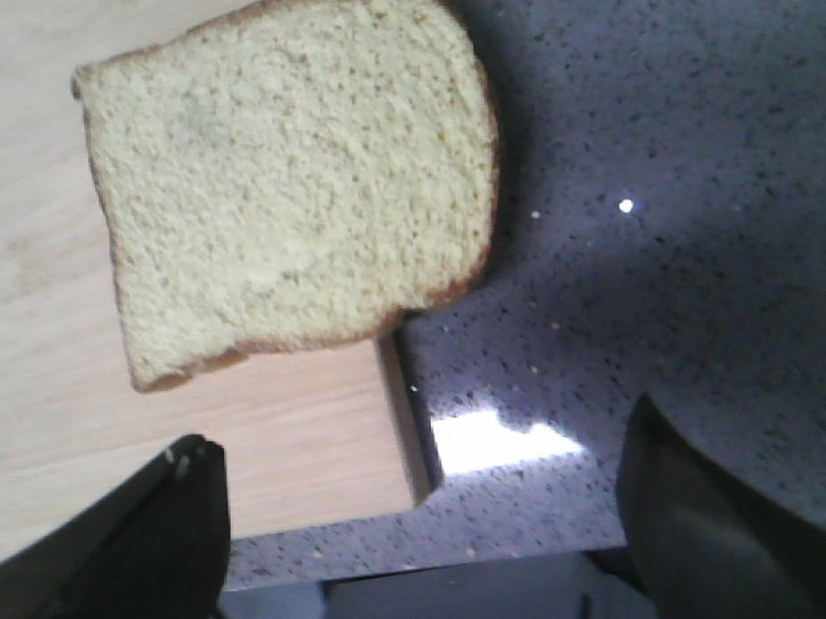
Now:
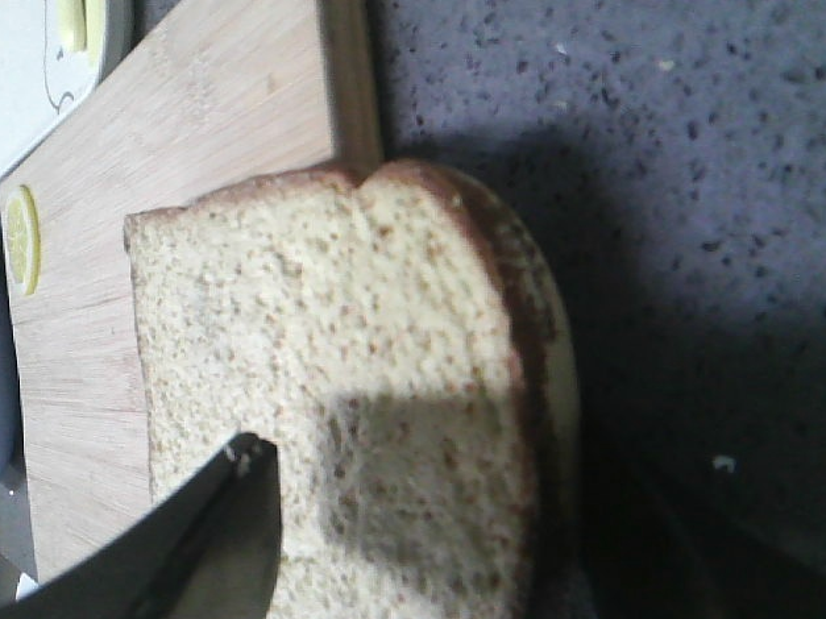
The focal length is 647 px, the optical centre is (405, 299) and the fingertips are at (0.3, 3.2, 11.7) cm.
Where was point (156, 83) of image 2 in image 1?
out of view
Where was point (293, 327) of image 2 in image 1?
[303, 96]
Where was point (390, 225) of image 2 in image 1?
[385, 11]
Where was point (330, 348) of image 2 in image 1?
[340, 99]
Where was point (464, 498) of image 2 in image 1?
[453, 153]
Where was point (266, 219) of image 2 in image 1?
[271, 28]
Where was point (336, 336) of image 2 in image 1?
[345, 90]
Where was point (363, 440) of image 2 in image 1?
[375, 148]
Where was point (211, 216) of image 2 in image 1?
[203, 40]
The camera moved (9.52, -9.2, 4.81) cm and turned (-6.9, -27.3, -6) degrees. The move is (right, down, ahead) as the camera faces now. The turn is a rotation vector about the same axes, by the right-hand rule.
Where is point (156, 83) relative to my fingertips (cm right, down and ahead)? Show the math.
Match in image 1: out of view, so can't triangulate
Depth ~ 22.3 cm
Right of the camera = (x - centre x) * depth / focal length = (156 - 405) * 22.3 / 647 = -8.6 cm
Down from the camera = (y - centre y) * depth / focal length = (83 - 299) * 22.3 / 647 = -7.4 cm
Offset = (right, down, depth) - fingertips = (-8.6, -7.4, 22.3) - (0.3, 3.2, 11.7) = (-8.9, -10.6, 10.6) cm
Between the fingers? no
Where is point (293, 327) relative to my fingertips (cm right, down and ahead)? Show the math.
Match in image 1: (303, 96)
Lens distortion: small
Without the rotation = (303, 96) rotated by (6.9, 27.3, 6) degrees = (651, -1)
Shift in x = 651 - 293 = 358 px
Pixels from centre = 651 - 405 = 246 px
Depth = (focal length * move right - pixels from centre * move ahead) / shift = (647 * 9.52 - 246 * 4.81) / 358 = (6159.44 - 1183.26) / 358 = 4976.18 / 358 = 13.9 cm
Right of the camera = (x - centre x) * depth / focal length = (293 - 405) * 13.9 / 647 = -2.4 cm
Down from the camera = (y - centre y) * depth / focal length = (327 - 299) * 13.9 / 647 = 0.6 cm
Offset = (right, down, depth) - fingertips = (-2.4, 0.6, 13.9) - (0.3, 3.2, 11.7) = (-2.7, -2.6, 2.2) cm
Between the fingers? no
